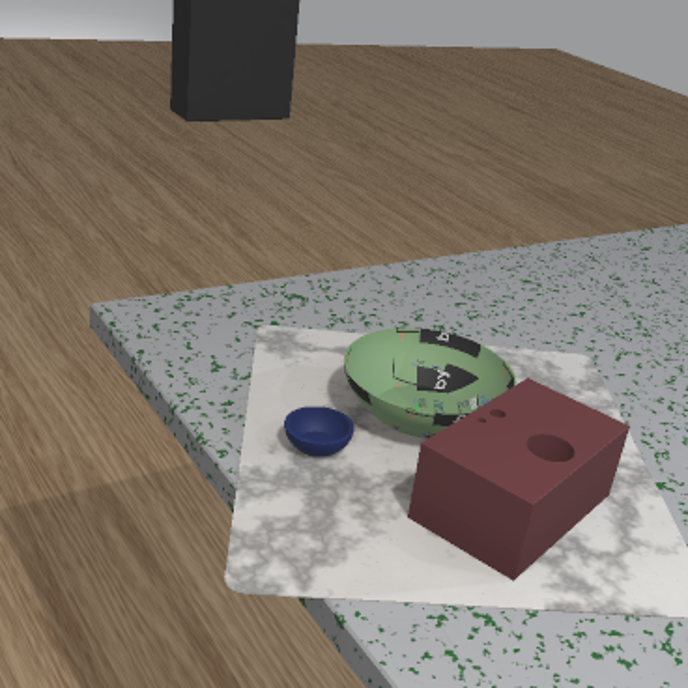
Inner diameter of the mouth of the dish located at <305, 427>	5.0 cm
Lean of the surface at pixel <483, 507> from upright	0°
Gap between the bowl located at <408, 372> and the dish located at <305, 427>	1.8 cm
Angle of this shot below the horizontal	28°
